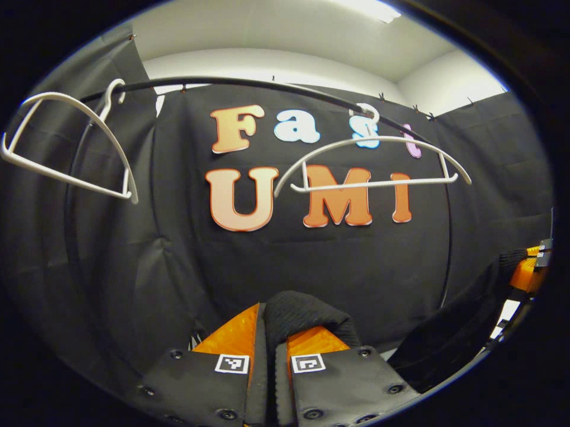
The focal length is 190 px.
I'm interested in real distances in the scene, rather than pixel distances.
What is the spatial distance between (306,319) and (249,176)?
31.95 inches

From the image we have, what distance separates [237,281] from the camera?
2.600 ft

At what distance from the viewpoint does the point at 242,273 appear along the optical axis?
79.6 cm

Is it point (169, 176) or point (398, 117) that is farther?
point (398, 117)

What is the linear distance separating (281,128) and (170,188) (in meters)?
0.655

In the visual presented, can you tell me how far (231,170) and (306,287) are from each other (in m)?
0.700

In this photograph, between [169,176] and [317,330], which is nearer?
[317,330]

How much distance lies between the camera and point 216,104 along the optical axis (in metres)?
0.857

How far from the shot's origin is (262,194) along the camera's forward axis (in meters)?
0.833

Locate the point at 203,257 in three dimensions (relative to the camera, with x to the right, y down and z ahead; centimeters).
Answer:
(-38.0, 23.7, 81.0)

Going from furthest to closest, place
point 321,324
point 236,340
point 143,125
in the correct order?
point 143,125, point 321,324, point 236,340

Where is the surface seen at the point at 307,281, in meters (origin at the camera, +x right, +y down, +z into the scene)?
(0.103, 0.341, 0.790)

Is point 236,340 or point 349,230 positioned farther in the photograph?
point 349,230

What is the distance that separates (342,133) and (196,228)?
94.5 centimetres

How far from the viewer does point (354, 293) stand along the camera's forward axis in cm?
78.0

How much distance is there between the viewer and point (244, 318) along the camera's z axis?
10.1 centimetres

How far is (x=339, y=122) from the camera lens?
0.938 metres

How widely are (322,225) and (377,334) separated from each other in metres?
0.772

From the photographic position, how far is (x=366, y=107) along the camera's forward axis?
0.296 metres

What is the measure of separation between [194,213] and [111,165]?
47.3cm

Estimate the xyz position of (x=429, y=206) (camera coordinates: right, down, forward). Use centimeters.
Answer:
(81.0, -4.9, 83.3)

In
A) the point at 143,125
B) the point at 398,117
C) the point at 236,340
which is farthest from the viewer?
the point at 398,117

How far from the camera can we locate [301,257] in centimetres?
80.2
